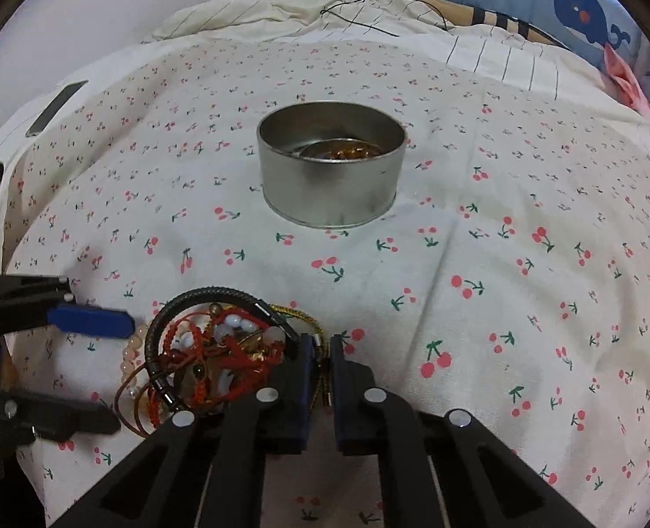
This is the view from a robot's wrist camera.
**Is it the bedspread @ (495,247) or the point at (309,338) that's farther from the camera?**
The bedspread @ (495,247)

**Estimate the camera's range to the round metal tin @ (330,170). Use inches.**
5.3 inches

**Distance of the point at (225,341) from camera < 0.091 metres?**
No

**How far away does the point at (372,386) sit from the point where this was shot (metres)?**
0.083 metres

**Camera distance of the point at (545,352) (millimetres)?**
99 millimetres

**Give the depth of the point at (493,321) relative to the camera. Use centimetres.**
10.9 centimetres

